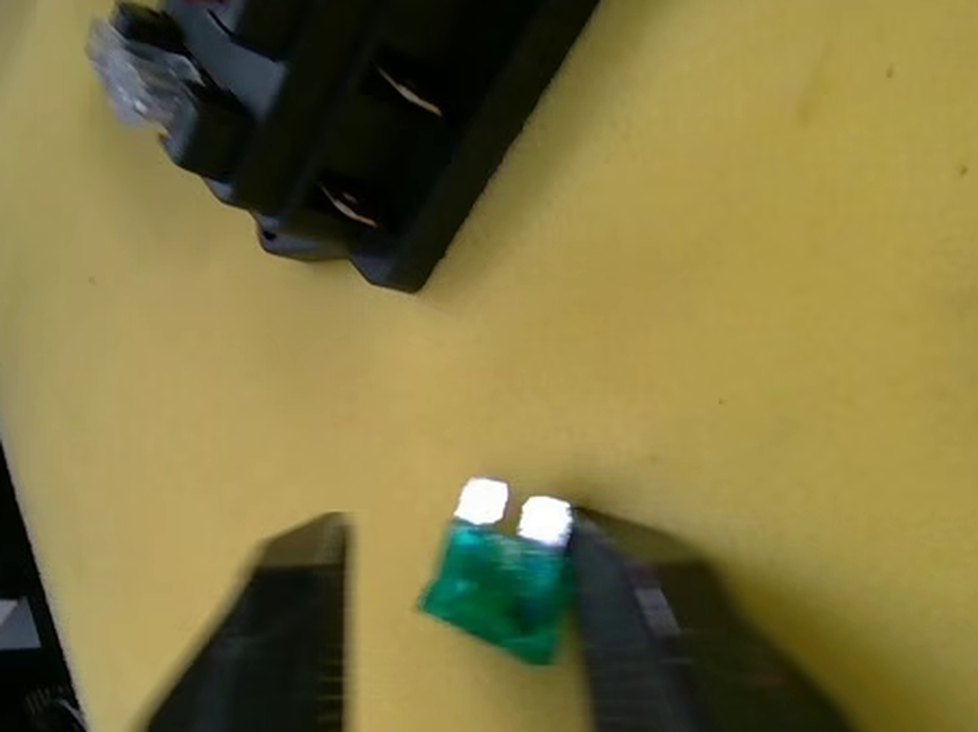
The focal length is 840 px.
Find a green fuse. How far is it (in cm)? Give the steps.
Position in the image: (497, 588)
Endpoints: (483, 639), (536, 498)
Size in pixels = sqrt((536 - 483)^2 + (639 - 498)^2) = 151 px
True size ≈ 1.8 cm
Distance from the camera = focal length * true size / size in pixels = 840 * 1.8 / 151 = 10.0 cm
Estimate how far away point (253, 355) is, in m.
0.145
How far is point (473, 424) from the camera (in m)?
0.113
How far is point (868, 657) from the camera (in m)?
0.080
